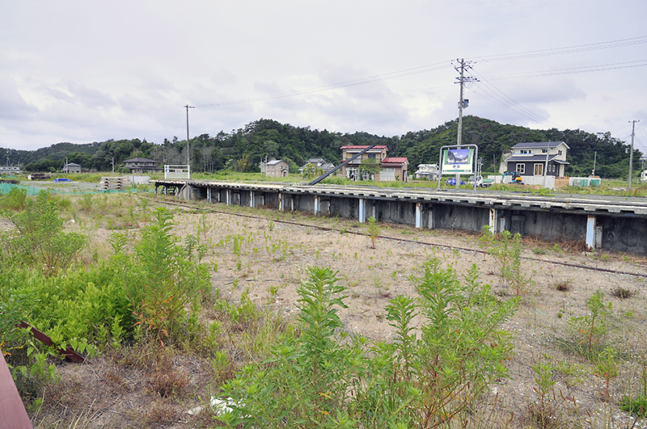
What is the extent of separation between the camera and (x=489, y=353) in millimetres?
2314

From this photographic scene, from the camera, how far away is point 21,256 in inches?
249

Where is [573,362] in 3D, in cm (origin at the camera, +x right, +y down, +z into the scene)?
(286, 169, 427)

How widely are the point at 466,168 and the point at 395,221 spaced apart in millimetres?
5638

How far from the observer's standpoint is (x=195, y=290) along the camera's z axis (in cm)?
431

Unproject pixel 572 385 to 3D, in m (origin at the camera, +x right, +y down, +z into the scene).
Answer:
(2.47, 1.70, 3.71)

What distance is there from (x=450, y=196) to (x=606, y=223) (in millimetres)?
4609

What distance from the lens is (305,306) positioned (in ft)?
7.66

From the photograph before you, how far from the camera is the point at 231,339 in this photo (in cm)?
430

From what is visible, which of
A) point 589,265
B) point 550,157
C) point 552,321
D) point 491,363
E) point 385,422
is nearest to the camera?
point 385,422

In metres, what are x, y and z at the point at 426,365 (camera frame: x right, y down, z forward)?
(0.65, 0.96, 2.38)

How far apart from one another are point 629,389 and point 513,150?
5811 cm

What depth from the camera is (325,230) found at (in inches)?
544

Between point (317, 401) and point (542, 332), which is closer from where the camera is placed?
point (317, 401)

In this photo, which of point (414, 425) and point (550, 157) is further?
point (550, 157)

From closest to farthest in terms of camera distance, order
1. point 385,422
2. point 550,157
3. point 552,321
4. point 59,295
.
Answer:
point 385,422 < point 59,295 < point 552,321 < point 550,157

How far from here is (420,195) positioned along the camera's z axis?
13695mm

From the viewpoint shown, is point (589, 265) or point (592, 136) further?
point (592, 136)

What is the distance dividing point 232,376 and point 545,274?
7.23m

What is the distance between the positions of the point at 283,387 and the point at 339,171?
191ft

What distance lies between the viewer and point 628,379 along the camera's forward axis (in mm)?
3521

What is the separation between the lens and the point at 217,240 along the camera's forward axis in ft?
38.7

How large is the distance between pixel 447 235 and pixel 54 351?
11427mm
